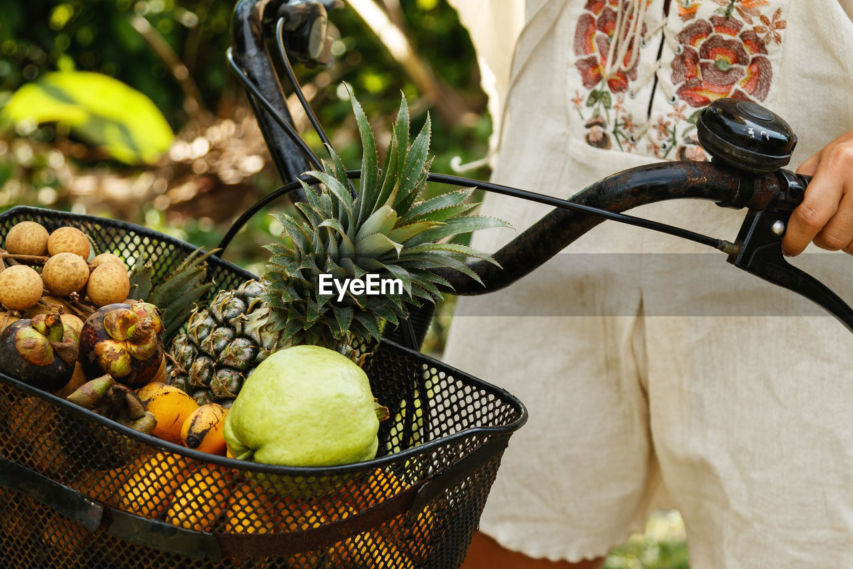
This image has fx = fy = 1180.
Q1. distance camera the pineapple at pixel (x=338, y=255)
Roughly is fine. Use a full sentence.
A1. Seen from the camera, the pineapple at pixel (x=338, y=255) lies at a depth of 753mm.

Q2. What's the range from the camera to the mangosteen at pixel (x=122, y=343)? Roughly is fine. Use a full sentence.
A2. From the viewpoint of this photo, the mangosteen at pixel (x=122, y=343) is 673mm away.

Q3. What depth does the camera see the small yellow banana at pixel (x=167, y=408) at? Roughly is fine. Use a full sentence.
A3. From where the picture was taken, the small yellow banana at pixel (x=167, y=408) is about 692mm away.

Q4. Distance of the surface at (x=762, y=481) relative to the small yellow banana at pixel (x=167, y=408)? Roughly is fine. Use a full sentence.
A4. The surface at (x=762, y=481) lies at a distance from the small yellow banana at pixel (x=167, y=408) of about 520mm.

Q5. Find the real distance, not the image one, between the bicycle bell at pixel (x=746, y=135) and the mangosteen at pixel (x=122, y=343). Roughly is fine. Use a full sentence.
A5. The distance of the bicycle bell at pixel (x=746, y=135) from the mangosteen at pixel (x=122, y=343) is about 389mm.

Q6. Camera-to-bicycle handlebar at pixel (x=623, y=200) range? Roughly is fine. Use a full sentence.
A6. Relative to the camera, the bicycle handlebar at pixel (x=623, y=200) sits at a depth of 747mm.

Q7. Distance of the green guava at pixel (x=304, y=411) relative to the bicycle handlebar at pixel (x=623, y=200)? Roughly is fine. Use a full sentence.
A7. The distance from the bicycle handlebar at pixel (x=623, y=200) to the green guava at pixel (x=304, y=411) is 249mm.

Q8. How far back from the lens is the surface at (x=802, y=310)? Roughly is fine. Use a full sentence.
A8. The surface at (x=802, y=310) sits 936mm from the camera.

